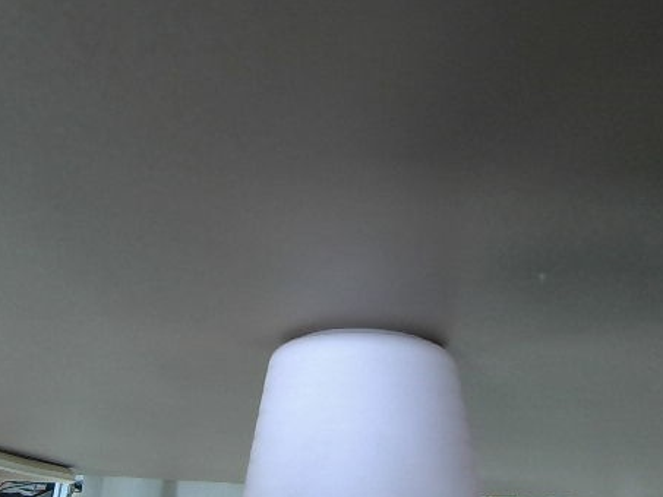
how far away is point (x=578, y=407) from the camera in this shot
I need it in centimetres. 29.0 centimetres
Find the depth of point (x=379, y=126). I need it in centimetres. 9.9 centimetres
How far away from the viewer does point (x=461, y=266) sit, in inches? 5.9 inches
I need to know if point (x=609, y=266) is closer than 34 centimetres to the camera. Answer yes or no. yes
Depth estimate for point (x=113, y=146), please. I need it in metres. 0.106 metres
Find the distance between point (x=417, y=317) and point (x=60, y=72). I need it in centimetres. 12.1 centimetres
